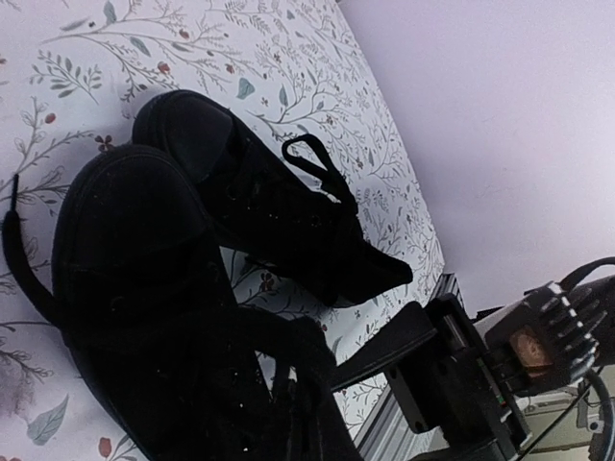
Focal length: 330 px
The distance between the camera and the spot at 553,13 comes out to 440 millimeters.
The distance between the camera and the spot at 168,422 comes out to 120 millimeters.
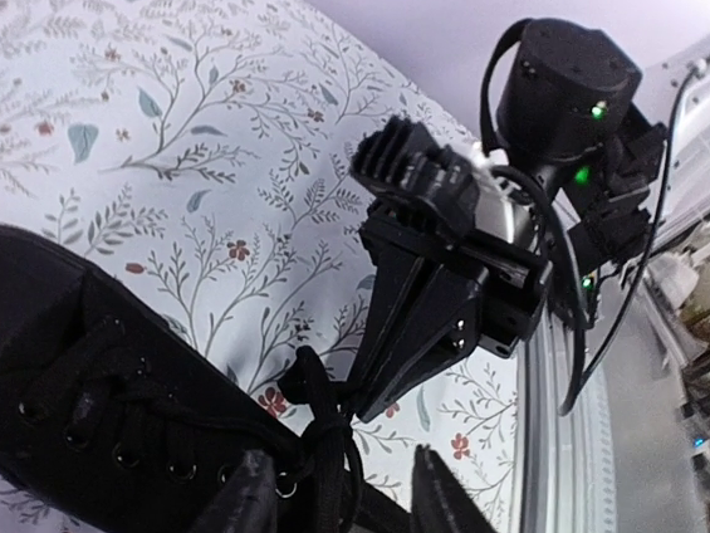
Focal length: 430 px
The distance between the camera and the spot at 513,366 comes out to 338 millimeters.
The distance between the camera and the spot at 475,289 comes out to 182 millimeters.
